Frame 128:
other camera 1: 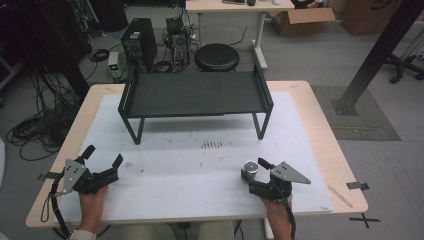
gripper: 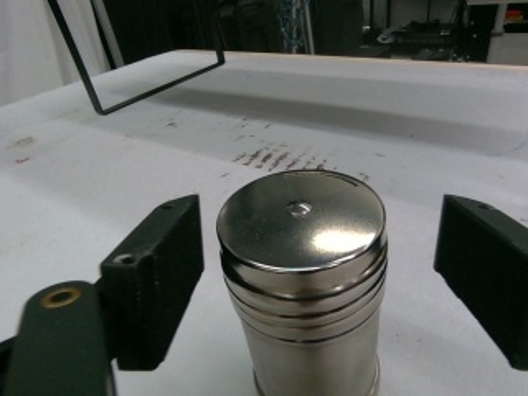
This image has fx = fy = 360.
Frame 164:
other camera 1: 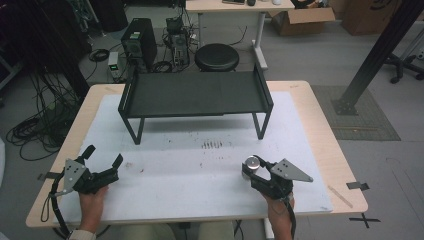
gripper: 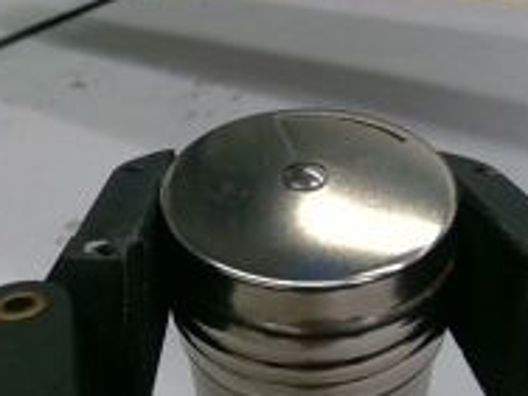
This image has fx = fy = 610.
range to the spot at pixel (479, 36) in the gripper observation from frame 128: 2.2 m.
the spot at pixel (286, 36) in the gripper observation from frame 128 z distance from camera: 2.2 m.
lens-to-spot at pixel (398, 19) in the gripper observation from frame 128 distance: 3.0 m.
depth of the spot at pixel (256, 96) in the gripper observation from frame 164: 0.3 m.
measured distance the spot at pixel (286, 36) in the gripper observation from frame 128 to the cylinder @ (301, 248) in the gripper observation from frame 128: 2.4 m.
